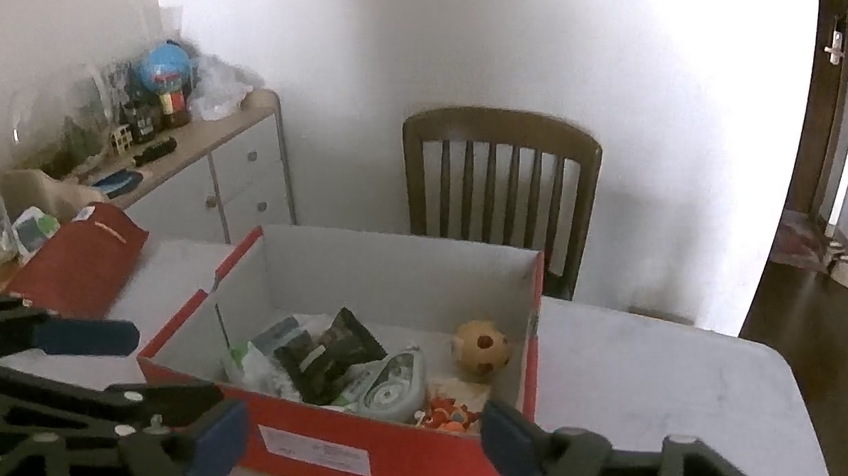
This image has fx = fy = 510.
**Not the length, the width: how wide is the tan spotted round toy?
[A] 0.029 m
[B] 0.013 m
[C] 0.044 m
[D] 0.019 m**
C

**What's the z-distance of the red shoebox @ column 409, row 288 from the camera?
[A] 0.825 m
[B] 0.489 m
[C] 0.290 m
[D] 1.393 m**
B

**Looking at this photo, what's the depth of the tan spotted round toy?
[A] 0.402 m
[B] 0.709 m**
A

**Distance from the red shoebox @ column 409, row 288 to the tan spotted round toy @ column 481, row 350?
[A] 0.055 m
[B] 0.113 m
[C] 0.480 m
[D] 0.233 m**
B

